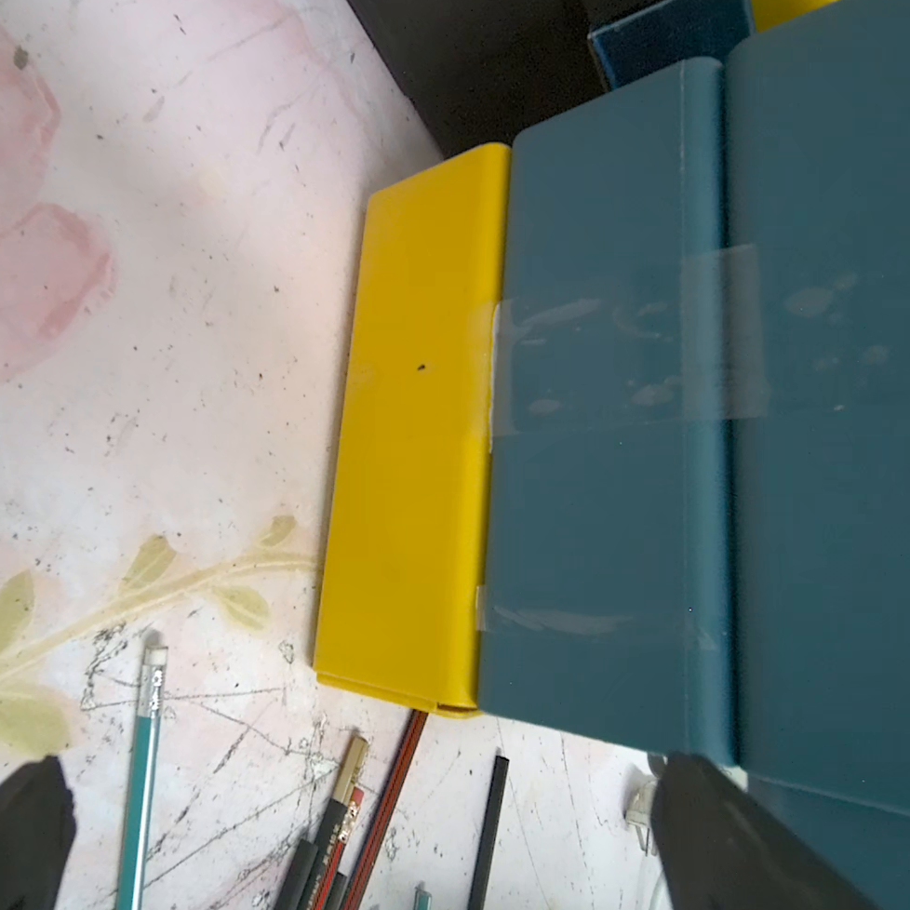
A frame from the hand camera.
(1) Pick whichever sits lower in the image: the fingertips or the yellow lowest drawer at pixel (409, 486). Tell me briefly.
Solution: In the image, the fingertips appear lower than the yellow lowest drawer at pixel (409, 486).
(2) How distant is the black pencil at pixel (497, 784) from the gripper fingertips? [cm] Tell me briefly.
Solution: Around 30.4cm, I'd say.
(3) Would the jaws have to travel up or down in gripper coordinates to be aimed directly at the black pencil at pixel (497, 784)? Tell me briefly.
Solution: Move down.
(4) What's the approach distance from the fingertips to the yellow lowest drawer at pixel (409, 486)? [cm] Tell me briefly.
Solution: 13.9cm ahead.
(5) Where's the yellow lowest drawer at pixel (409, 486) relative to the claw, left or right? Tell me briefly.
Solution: Right for the yellow lowest drawer at pixel (409, 486).
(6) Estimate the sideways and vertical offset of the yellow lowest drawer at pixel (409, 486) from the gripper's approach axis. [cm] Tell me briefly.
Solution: Move the gripper 1.7cm to the right and 3.1cm down.
